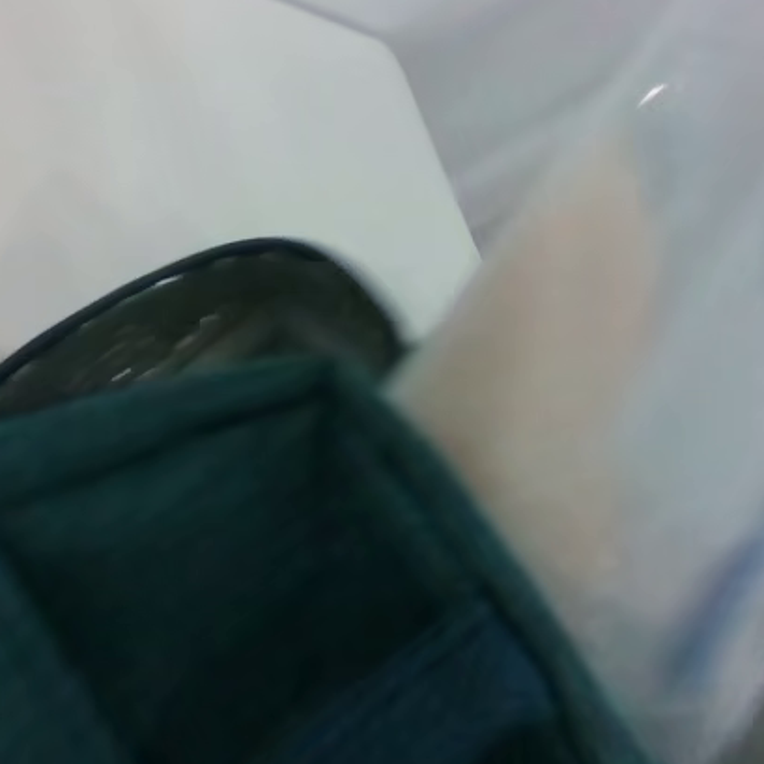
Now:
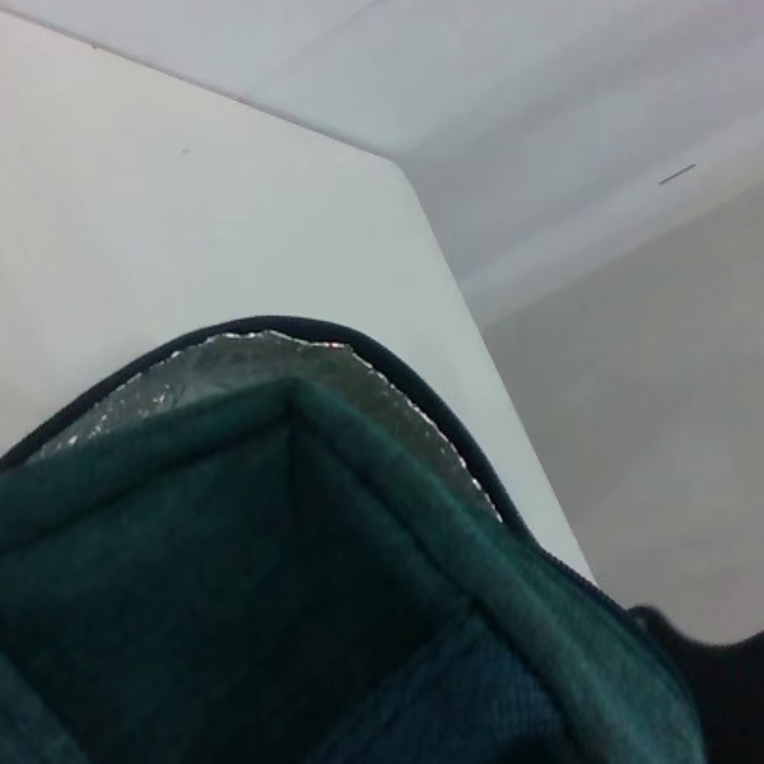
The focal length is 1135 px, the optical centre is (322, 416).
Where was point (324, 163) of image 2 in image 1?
[303, 41]
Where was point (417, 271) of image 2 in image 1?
[402, 159]
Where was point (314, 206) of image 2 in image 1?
[291, 87]
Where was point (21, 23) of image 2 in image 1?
out of view
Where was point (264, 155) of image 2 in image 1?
[237, 31]
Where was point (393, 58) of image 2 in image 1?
out of view
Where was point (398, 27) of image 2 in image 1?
out of view
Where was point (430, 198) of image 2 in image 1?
[421, 82]
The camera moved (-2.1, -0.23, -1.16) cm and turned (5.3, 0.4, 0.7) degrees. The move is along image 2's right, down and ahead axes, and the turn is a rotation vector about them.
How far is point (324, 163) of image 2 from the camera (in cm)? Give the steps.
Same point in image 1: (303, 41)
Lens distortion: small
Corrected for the turn = (303, 41) rotated by (-5.3, -0.4, -0.7) degrees = (292, 155)
Shift in x = 292 - 324 = -32 px
Pixels from centre = 292 - 322 = -30 px
Depth = (focal length * move right - pixels from centre * move ahead) / shift = (1135 * (-2.1) - (-30) * (-1.16)) / (-32) = (-2383.5 - 34.8) / (-32) = -2418.3 / (-32) = 75.6 cm
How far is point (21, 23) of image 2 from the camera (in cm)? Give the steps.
Same point in image 1: out of view, so can't triangulate
Depth: about 51.4 cm
